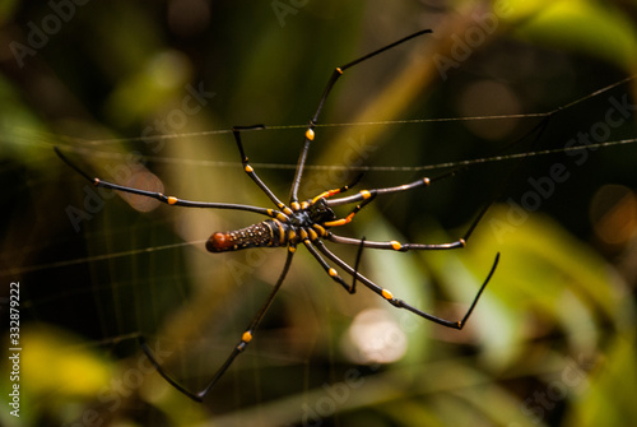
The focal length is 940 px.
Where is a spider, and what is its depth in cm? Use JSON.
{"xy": [303, 228], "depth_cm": 24.2}
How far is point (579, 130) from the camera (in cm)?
34.5
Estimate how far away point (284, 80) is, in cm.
31.6
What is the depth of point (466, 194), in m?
0.346
